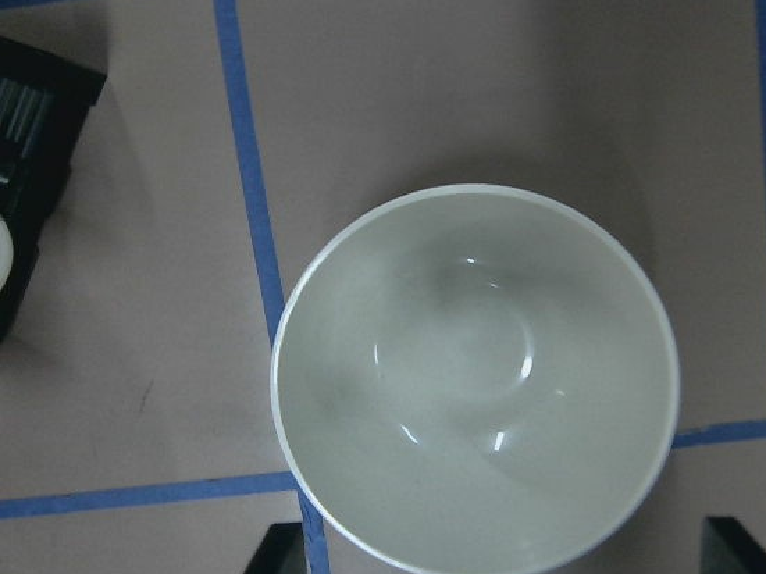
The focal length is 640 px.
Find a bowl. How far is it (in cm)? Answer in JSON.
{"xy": [477, 370], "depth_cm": 31.0}
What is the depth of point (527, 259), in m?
0.29
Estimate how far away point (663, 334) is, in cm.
24.0
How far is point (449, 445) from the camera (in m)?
0.31
